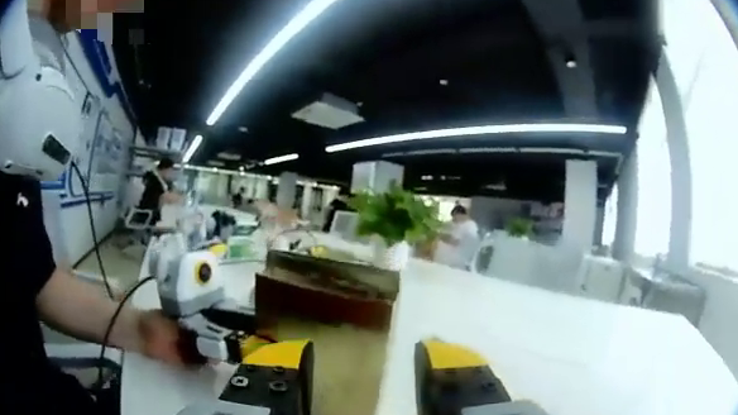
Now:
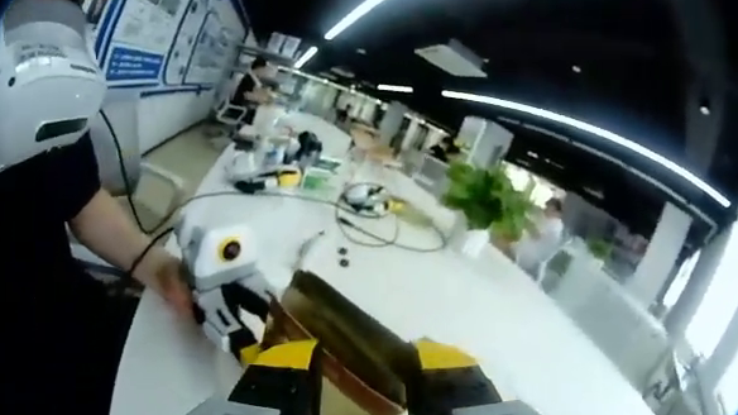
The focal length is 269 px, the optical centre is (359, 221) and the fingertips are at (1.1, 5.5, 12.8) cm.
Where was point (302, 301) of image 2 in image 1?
[287, 274]
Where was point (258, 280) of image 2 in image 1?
[230, 303]
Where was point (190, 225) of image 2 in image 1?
[164, 260]
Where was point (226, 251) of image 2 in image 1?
[201, 273]
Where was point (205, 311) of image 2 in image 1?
[195, 330]
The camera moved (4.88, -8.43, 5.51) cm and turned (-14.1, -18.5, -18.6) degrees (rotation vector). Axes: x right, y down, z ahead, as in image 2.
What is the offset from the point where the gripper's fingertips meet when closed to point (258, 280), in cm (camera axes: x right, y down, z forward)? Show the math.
In image 1: (230, 303)
Lens distortion: large, but it mostly cancels out here
With the camera's turn undone = (230, 303) rotated by (14.1, 18.5, 18.6) degrees = (320, 204)
Disparity in y = 204 - 280 = -76 px
Pixels from centre = 204 - 221 = -17 px
Depth = (focal length × move down - pixels from centre × move ahead) / disparity = (269 × (-8.43) - (-17) × 5.51) / (-76) = (-2267.67 - (-93.67)) / (-76) = -2174 / (-76) = 28.6 cm
Right of the camera ≈ -11.6 cm
Down from the camera ≈ 6.7 cm
Offset = (right, down, depth) - fingertips = (-11.6, 6.7, 28.6) - (1.1, 5.5, 12.8) = (-12.7, 1.2, 15.8) cm
Is that point where the fingertips would close? no
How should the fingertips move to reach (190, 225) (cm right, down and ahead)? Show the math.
In image 1: (164, 260)
Lens distortion: too large to triangulate
Depth ≈ 22.9 cm
Right of the camera ≈ -16.9 cm
Down from the camera ≈ 0.4 cm
Offset = (right, down, depth) - fingertips = (-16.9, 0.4, 22.9) - (1.1, 5.5, 12.8) = (-18.0, -5.1, 10.1) cm
Is that point where the fingertips would close? no
